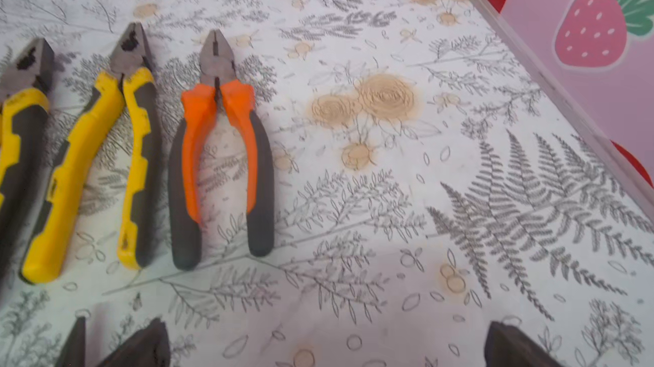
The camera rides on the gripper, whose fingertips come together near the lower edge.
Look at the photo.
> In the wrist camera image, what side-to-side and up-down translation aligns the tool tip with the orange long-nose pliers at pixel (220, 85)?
Needs 2.5 inches to the left and 1.2 inches up to point at the orange long-nose pliers at pixel (220, 85).
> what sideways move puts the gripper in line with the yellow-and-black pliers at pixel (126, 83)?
For the yellow-and-black pliers at pixel (126, 83): 4.8 inches to the left.
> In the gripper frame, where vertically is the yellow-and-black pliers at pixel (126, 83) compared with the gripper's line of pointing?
That's 1.3 inches up, gripper frame.
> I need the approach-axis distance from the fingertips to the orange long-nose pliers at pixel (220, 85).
5.6 inches more.
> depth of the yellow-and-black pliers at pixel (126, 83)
About 8.2 inches.
